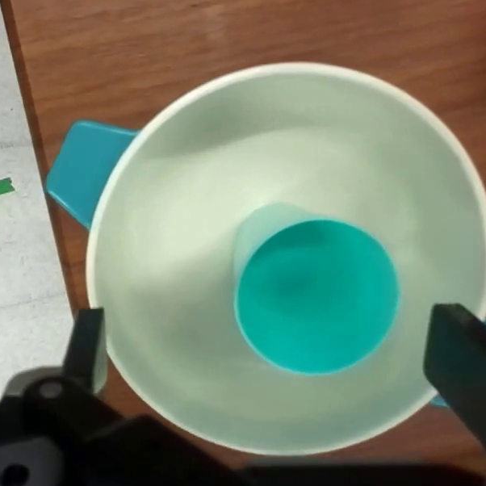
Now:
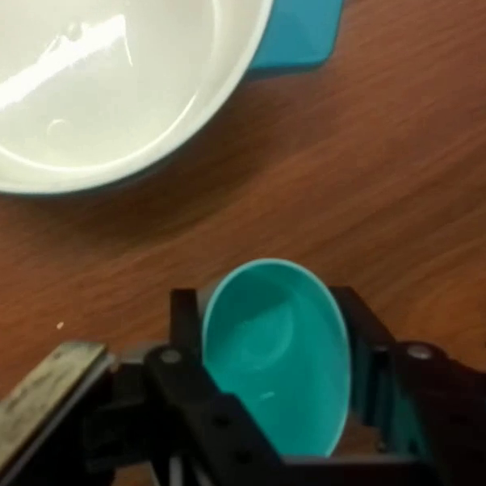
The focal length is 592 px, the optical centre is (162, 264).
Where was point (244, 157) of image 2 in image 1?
hidden
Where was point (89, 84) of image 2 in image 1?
hidden
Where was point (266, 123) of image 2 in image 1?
hidden
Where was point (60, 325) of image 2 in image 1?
hidden
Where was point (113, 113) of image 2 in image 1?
hidden
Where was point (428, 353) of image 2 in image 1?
on the gripper
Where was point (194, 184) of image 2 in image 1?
hidden
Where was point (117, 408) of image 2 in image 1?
on the gripper
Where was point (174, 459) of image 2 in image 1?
on the gripper
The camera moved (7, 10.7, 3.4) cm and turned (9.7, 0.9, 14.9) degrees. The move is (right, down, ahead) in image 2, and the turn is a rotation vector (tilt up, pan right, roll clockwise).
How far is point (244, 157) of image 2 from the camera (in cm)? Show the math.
In image 1: hidden, so can't triangulate
Estimated depth: about 21.6 cm
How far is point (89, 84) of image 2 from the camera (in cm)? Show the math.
In image 1: hidden, so can't triangulate
Estimated depth: about 21.1 cm
